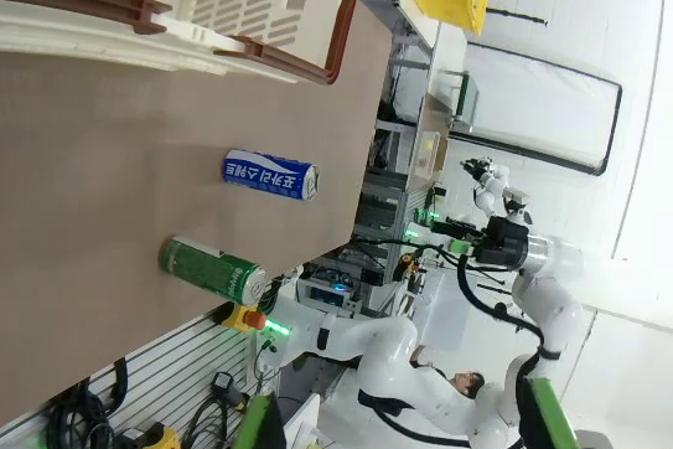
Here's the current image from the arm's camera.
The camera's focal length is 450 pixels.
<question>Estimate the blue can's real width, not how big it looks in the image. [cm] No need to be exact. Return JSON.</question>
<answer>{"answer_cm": 5}</answer>
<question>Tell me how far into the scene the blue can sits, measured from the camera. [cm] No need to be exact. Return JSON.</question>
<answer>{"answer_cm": 58}</answer>
